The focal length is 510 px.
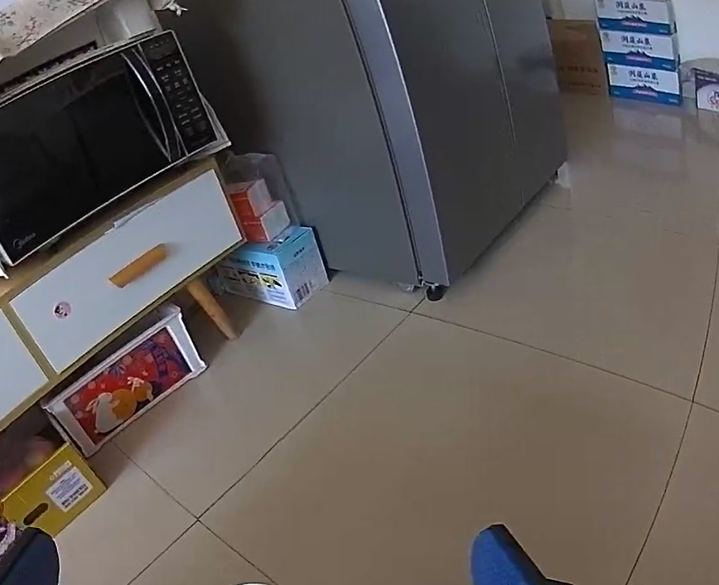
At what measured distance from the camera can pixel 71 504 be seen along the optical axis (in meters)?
0.742

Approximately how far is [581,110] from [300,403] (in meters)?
1.994

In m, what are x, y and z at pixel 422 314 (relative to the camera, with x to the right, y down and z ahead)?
(0.130, 0.042, 1.047)

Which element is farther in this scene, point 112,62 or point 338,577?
point 112,62

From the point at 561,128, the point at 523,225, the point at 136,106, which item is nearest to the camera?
the point at 136,106

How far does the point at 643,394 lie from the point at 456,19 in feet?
2.533

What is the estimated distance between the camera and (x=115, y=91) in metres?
0.755

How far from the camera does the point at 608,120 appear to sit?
6.388 ft

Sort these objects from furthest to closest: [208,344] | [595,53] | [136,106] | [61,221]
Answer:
[595,53], [208,344], [136,106], [61,221]

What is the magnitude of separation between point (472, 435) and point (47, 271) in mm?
745

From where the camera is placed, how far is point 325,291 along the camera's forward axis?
1.209 m

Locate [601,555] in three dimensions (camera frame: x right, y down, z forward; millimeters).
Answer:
(323, 307, 533)

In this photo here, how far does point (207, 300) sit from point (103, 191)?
13.92 inches

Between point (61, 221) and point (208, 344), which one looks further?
point (208, 344)

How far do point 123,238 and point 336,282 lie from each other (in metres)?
0.530

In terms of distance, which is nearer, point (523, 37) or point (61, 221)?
point (61, 221)

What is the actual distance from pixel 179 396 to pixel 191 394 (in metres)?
0.030

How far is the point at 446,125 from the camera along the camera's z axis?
93.1cm

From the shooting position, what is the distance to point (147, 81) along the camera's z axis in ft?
2.547

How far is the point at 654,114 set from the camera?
197.9 cm

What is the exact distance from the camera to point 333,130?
0.971 m

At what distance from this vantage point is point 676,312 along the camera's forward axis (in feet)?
2.870

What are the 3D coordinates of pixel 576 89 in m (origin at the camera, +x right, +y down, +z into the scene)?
(1.185, -1.120, 2.415)
